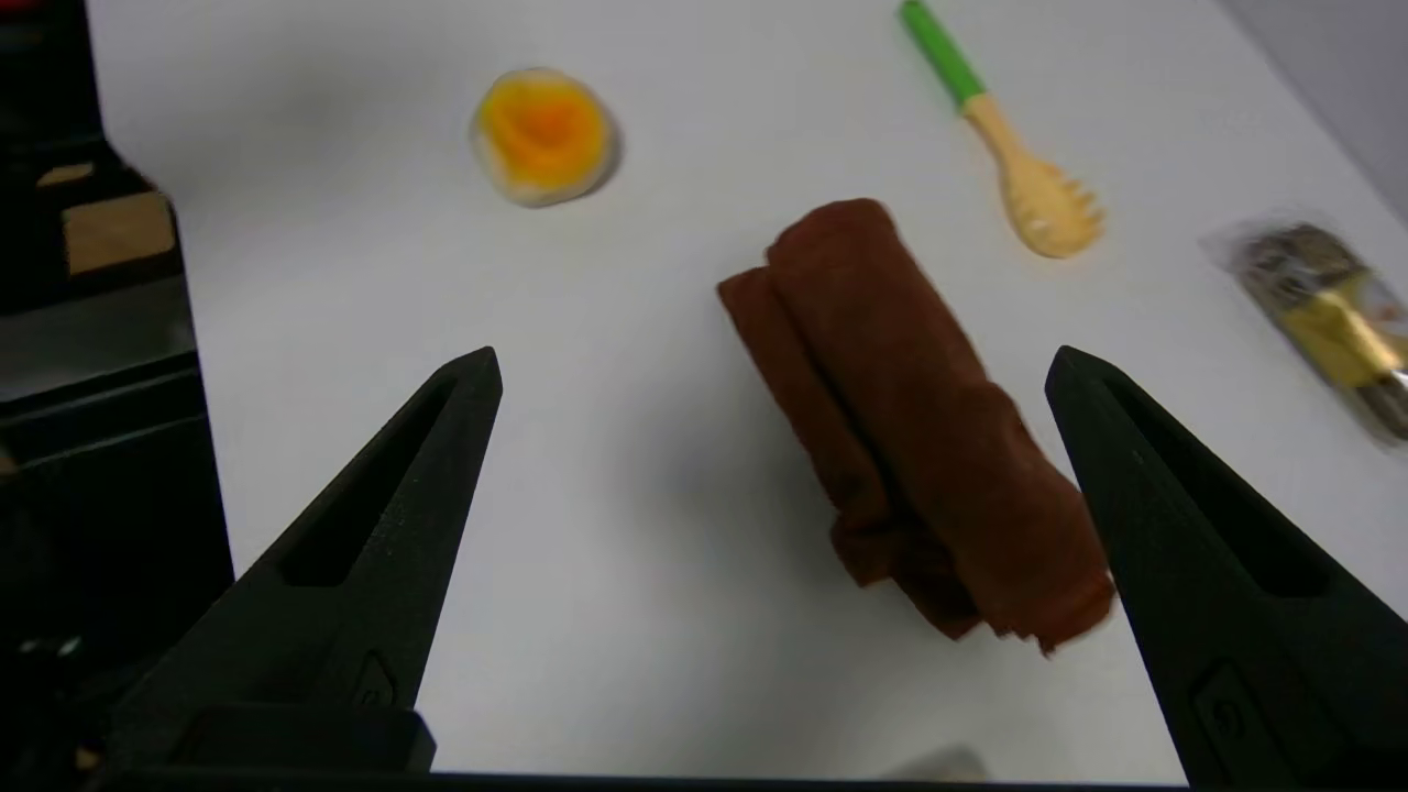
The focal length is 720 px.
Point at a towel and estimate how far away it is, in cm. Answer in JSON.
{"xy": [917, 425], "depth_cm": 27.6}
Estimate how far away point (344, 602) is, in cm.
7.6
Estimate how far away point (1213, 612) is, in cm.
8.2
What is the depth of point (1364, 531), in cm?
34.1
